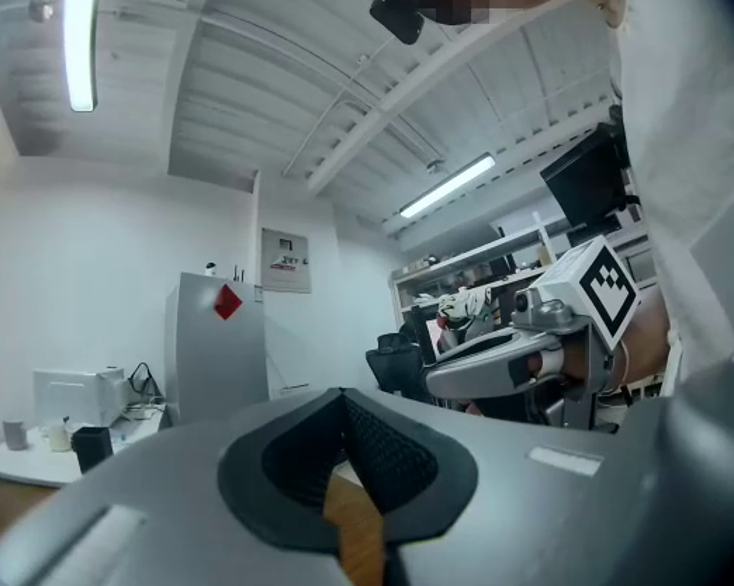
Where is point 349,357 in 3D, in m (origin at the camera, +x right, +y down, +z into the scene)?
(-0.167, 0.643, 2.043)

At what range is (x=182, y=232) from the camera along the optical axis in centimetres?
137.0

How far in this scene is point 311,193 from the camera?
2.24 meters

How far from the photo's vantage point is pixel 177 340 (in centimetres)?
77.2

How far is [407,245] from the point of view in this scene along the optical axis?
12.420 feet

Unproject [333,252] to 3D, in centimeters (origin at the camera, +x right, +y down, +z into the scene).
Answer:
(-35.8, -44.9, 226.8)

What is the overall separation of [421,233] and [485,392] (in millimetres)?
3720

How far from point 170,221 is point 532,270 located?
3.46 metres

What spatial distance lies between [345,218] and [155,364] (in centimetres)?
273.2

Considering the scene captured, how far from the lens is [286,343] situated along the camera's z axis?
5.284ft

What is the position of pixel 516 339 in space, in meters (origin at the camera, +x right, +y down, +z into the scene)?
(0.137, 0.042, 0.173)

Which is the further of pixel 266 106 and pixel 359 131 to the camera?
pixel 359 131

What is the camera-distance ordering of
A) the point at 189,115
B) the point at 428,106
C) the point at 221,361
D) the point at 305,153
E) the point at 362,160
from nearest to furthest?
the point at 221,361
the point at 189,115
the point at 428,106
the point at 305,153
the point at 362,160

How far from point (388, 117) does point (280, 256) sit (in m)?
1.51

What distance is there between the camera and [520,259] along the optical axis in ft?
9.13

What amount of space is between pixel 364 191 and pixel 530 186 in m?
2.33

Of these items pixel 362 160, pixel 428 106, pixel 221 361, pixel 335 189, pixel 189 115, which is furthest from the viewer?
pixel 335 189

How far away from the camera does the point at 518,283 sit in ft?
6.91

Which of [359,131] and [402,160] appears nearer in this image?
[359,131]

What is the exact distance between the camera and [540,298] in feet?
0.61

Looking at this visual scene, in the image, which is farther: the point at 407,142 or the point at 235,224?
the point at 407,142

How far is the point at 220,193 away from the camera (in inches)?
66.58

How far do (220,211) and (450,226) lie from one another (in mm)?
3179
